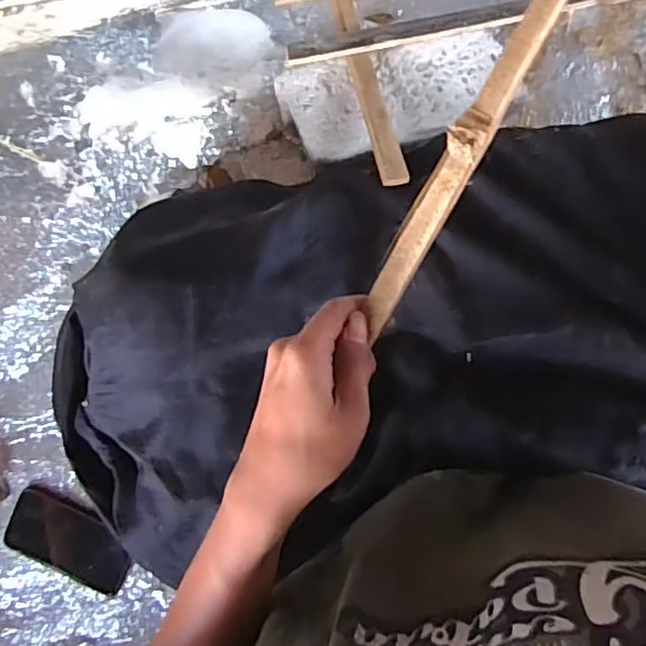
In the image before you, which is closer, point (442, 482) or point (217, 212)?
point (442, 482)

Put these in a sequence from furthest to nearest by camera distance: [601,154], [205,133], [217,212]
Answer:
[205,133]
[217,212]
[601,154]

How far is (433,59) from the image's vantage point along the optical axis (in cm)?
61.8

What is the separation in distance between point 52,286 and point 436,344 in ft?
1.55

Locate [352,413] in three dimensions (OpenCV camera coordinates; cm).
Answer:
(1.7, 5.4, 35.6)

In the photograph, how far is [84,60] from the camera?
0.72m

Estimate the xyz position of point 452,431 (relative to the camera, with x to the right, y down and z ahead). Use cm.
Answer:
(11.0, 9.2, 51.5)

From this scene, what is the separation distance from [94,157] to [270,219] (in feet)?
0.91

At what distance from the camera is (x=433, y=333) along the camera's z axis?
1.841 feet

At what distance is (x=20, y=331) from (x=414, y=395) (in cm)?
49.5

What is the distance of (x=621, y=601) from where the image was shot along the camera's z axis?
0.28m

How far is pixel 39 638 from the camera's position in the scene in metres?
0.72

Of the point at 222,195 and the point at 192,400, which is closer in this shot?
the point at 192,400

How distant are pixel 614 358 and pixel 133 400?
1.337 ft

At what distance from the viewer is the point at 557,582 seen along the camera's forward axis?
12.05 inches

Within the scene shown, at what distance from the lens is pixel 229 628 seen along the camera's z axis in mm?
364

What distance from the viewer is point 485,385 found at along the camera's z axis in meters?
0.53

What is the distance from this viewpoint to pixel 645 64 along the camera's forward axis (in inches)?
27.15

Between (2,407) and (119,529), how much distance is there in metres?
0.28

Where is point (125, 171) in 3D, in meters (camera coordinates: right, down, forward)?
(-0.238, -0.183, 0.714)

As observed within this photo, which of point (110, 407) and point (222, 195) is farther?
point (222, 195)

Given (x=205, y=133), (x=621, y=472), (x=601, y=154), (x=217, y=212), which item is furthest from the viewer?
(x=205, y=133)

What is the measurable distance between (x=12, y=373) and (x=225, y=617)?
507 mm
